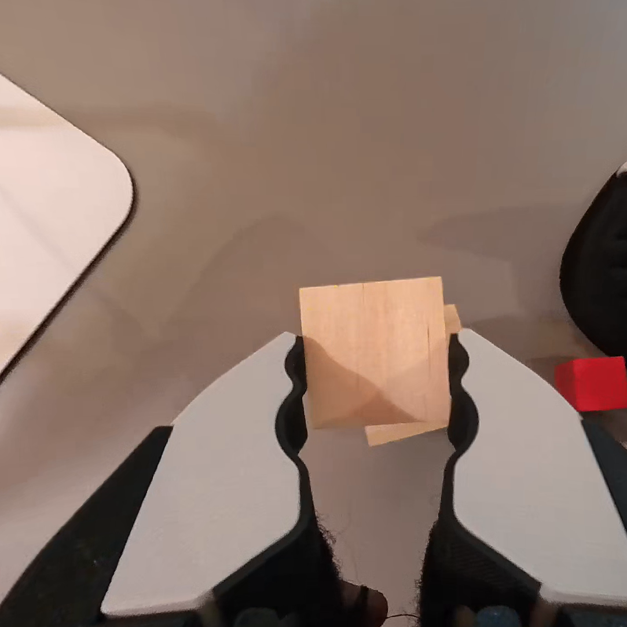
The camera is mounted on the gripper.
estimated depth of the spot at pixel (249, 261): 0.266 m
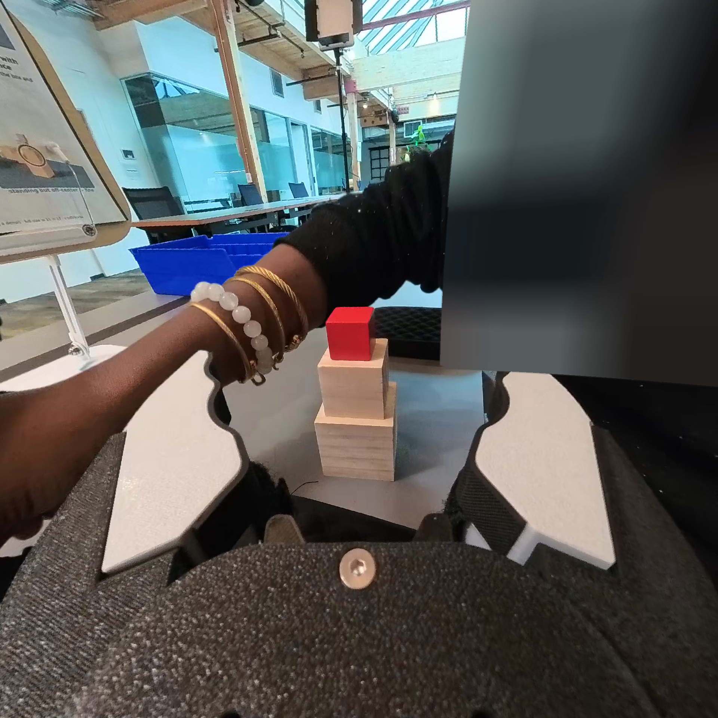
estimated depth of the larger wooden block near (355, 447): 0.198 m
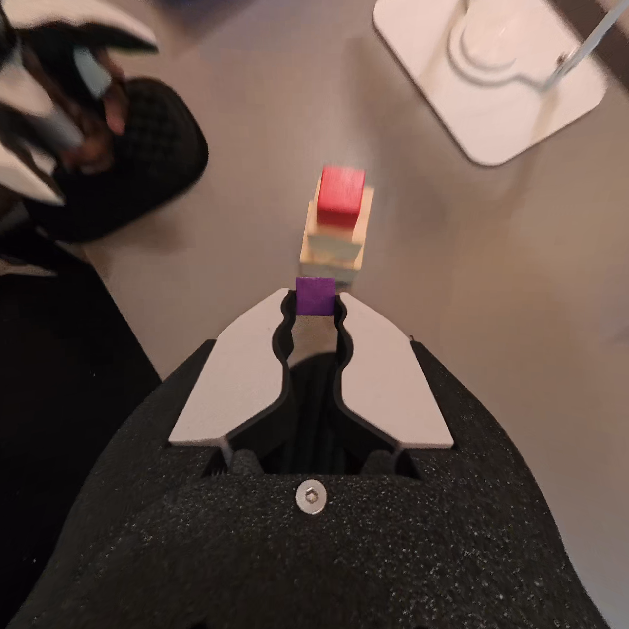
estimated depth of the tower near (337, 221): 0.166 m
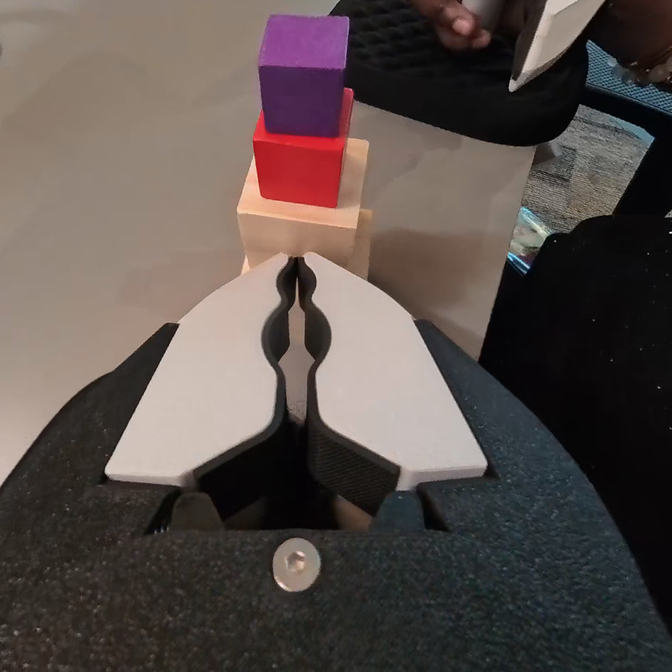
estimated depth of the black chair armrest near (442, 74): 0.248 m
